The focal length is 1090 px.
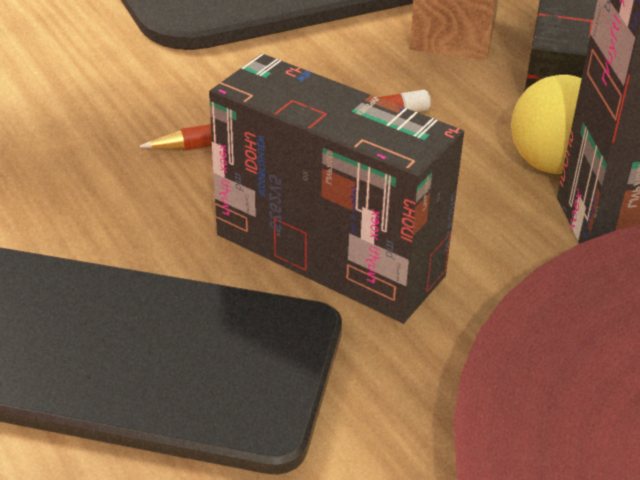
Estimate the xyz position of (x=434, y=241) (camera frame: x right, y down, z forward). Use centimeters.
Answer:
(3.9, 0.1, 37.4)

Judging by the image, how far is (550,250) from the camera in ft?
1.35

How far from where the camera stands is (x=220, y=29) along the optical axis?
1.686ft

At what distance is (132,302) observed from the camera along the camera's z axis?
375 mm

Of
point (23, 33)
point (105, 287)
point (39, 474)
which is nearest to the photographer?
point (39, 474)

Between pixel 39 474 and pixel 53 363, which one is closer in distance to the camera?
pixel 39 474

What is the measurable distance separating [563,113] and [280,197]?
120 mm

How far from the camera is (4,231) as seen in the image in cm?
41.5

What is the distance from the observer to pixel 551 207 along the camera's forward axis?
432mm

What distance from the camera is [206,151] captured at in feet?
1.50

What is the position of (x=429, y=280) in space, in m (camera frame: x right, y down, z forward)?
(0.039, 0.014, 0.385)

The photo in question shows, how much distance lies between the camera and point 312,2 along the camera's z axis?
53.4cm

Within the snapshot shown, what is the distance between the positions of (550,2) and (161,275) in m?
0.23

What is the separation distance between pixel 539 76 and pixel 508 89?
2.2 centimetres

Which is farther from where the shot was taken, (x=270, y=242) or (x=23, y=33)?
(x=23, y=33)

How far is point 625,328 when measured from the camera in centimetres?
36.7

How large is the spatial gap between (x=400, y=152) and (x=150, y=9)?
0.23 meters
